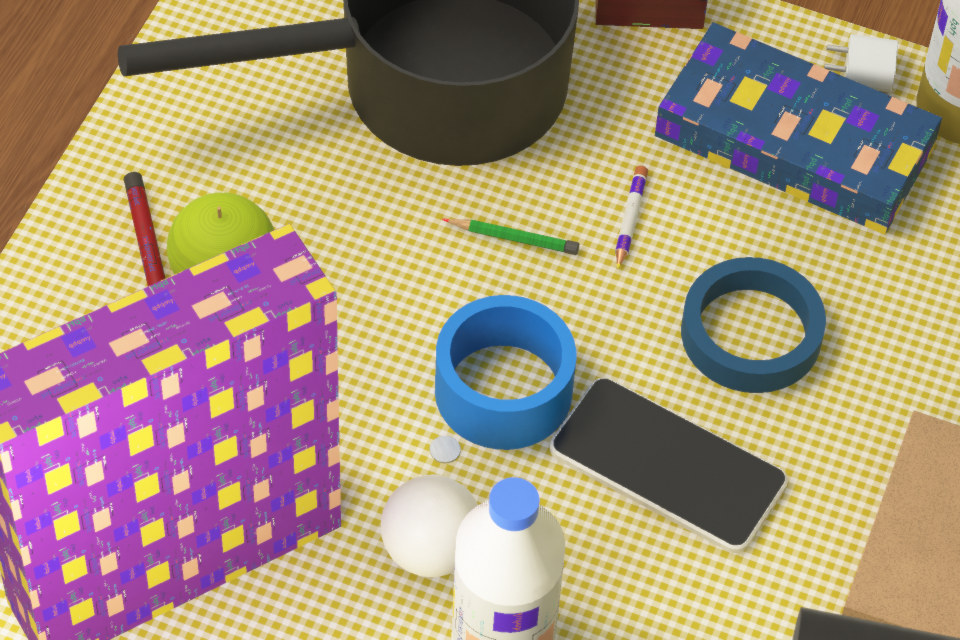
Distance of the ball at pixel (425,524) relative to the marker at pixel (144,228)? Give it in meters. Leave out the unit. 0.34
Estimate how far from the lens the marker at pixel (144,228) is. Give it in meters. Leave out the unit. 1.98
Tell me the distance from the viewpoint to the point at (279,546). Give it in meters. Leave out the unit. 1.83
Could you estimate how far the ball at pixel (425,524) is from the camera? Give it in meters. Leave out the unit. 1.79
Tell which is farther away: the point at (1,65) or the point at (354,619). point at (1,65)
